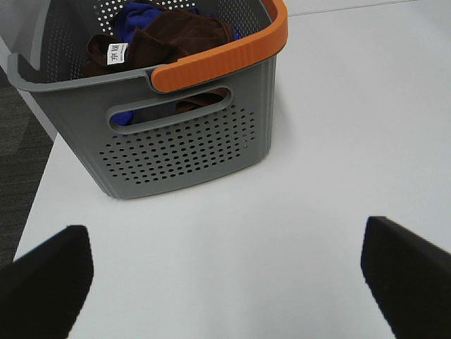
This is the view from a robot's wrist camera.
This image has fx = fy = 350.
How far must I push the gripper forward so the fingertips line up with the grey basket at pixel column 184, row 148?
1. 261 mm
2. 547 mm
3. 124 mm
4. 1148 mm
1.
